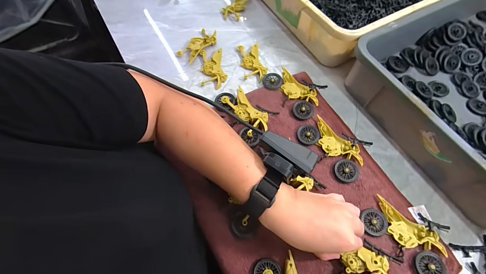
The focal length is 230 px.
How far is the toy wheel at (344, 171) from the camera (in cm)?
37.0
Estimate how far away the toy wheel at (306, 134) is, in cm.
39.7
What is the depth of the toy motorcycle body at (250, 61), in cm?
47.5
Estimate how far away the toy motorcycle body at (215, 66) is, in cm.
46.4
